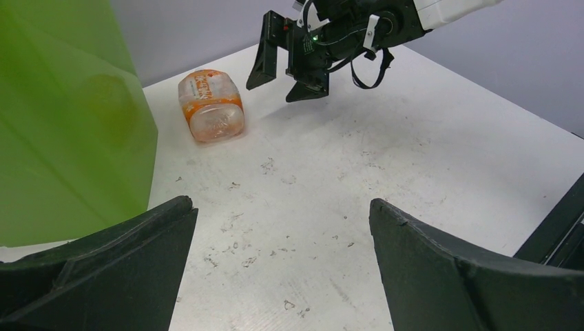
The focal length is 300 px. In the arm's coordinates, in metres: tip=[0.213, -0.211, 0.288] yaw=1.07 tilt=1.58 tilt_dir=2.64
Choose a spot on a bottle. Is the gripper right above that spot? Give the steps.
Bottle: at (209, 99)
Going straight down, the gripper lands at: (281, 329)
Offset right in the image ~ -0.139 m
Offset up in the image ~ 0.349 m
Image right, in the arm's axes = (cos(yaw), sin(yaw)) = (cos(1.07), sin(1.07)) = (0.480, 0.877)
Image up, in the arm's axes = (-sin(yaw), cos(yaw)) = (-0.877, 0.480)
Move = offset right * image right + offset up * image up = -0.139 * (0.480, 0.877) + 0.349 * (-0.877, 0.480) = (-0.373, 0.046) m
Target = tip + move = (0.213, -0.211) + (-0.373, 0.046) = (-0.160, -0.165) m
Length of the move = sqrt((-0.373)**2 + 0.046**2) = 0.376 m
Lined up (within 0.02 m)? 0.376 >= 0.02, so no
